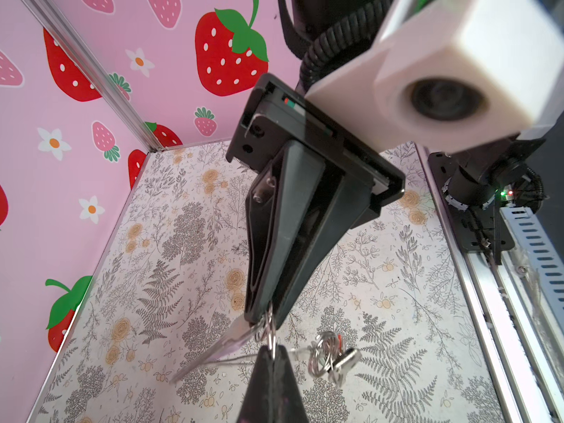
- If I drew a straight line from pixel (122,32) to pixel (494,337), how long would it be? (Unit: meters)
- 0.856m.
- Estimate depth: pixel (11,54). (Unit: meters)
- 0.442m.
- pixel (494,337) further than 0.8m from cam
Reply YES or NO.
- NO.
